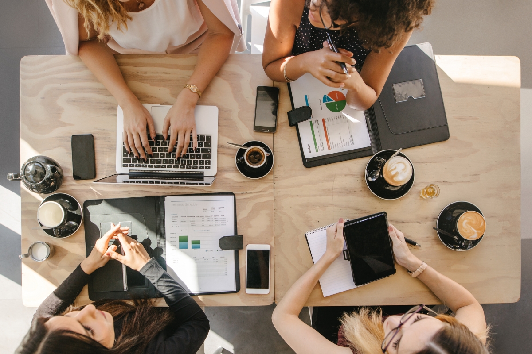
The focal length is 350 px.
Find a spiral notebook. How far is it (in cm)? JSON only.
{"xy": [336, 268], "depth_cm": 105.1}
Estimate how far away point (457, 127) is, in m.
1.10
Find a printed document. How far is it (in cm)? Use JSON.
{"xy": [200, 242], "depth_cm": 105.2}
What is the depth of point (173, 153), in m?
1.05
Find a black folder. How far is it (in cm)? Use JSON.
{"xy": [399, 108], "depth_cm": 108.9}
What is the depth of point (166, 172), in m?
1.05
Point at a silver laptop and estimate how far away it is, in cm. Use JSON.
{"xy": [170, 159], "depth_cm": 105.4}
